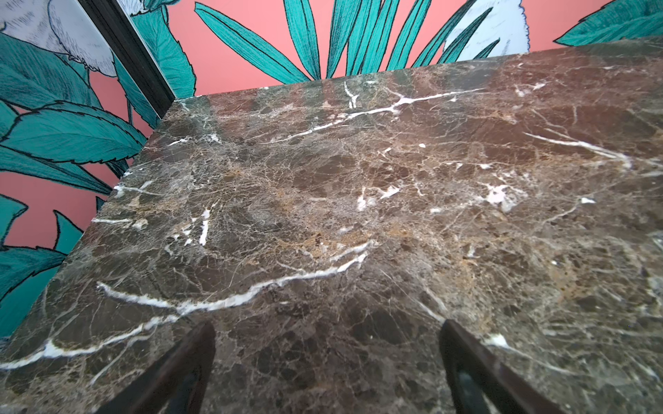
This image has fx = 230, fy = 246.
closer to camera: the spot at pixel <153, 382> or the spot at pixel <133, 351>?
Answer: The spot at pixel <153, 382>.
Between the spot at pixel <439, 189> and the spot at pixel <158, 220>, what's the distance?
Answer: 27.2 centimeters.
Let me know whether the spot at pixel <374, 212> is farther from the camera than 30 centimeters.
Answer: No.
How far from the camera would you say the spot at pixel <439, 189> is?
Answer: 21.4 centimeters.
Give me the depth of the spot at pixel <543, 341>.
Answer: 13.8 centimeters.
